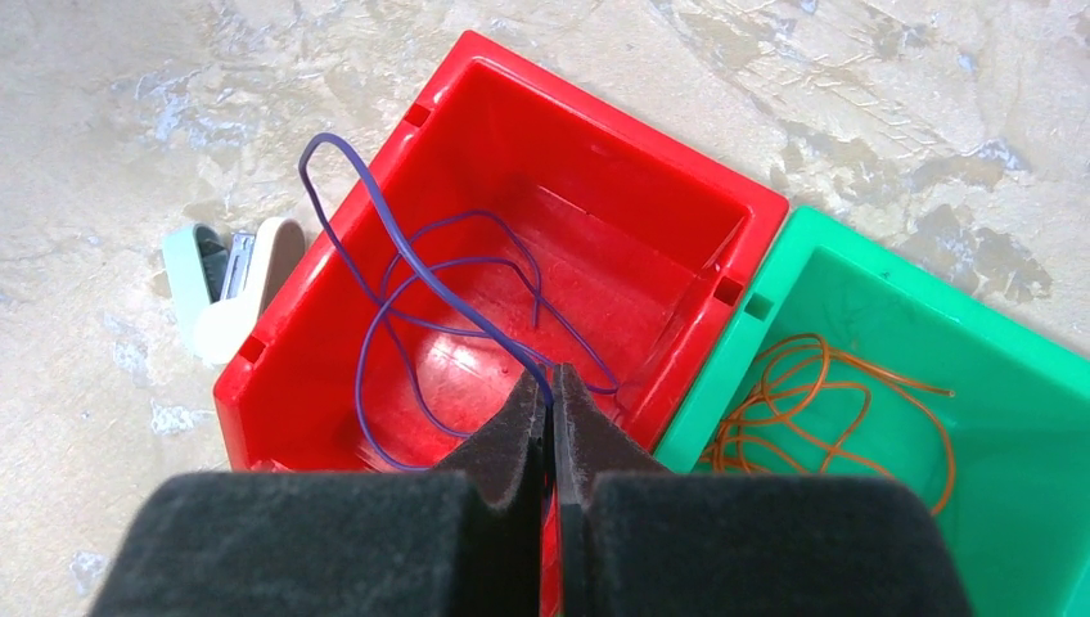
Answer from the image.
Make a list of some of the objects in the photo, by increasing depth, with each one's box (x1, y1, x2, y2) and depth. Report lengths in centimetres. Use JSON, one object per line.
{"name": "green plastic bin", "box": [656, 208, 1090, 617], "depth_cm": 17.2}
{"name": "orange cord", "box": [701, 333, 956, 515], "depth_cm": 22.5}
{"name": "red plastic bin", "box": [213, 32, 788, 470], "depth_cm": 24.2}

